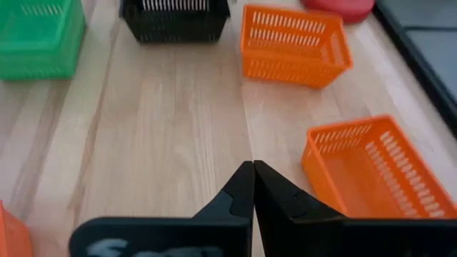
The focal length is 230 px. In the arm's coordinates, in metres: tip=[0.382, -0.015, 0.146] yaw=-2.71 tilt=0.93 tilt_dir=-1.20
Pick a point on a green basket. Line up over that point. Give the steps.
Green basket: at (41, 23)
Spot straight below the gripper: (228, 227)
Error right in the image ~ -0.291 m
Error up in the image ~ 0.286 m
Image right, in the arm's axes = (cos(yaw), sin(yaw)) = (cos(-2.71), sin(-2.71)) = (-0.908, -0.418)
Image up, in the arm's axes = (-sin(yaw), cos(yaw)) = (0.418, -0.908)
Move = error right * image right + error up * image up = -0.291 * (-0.908, -0.418) + 0.286 * (0.418, -0.908) = (0.384, -0.138) m
New position = tip + move = (0.382, -0.015) + (0.384, -0.138) = (0.766, -0.153) m
Distance to move = sqrt(0.384**2 + (-0.138)**2) = 0.408 m
Lined up before moving (within 0.02 m)? 0.408 >= 0.02, so no
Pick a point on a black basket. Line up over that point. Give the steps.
Black basket: at (164, 21)
Spot straight below the gripper: (228, 227)
Error right in the image ~ -0.096 m
Error up in the image ~ 0.263 m
Image right, in the arm's axes = (cos(yaw), sin(yaw)) = (cos(-2.71), sin(-2.71)) = (-0.908, -0.418)
Image up, in the arm's axes = (-sin(yaw), cos(yaw)) = (0.418, -0.908)
Move = error right * image right + error up * image up = -0.096 * (-0.908, -0.418) + 0.263 * (0.418, -0.908) = (0.197, -0.199) m
New position = tip + move = (0.382, -0.015) + (0.197, -0.199) = (0.579, -0.214) m
Distance to move = sqrt(0.197**2 + (-0.199)**2) = 0.280 m
Lined up before moving (within 0.02 m)? 0.280 >= 0.02, so no
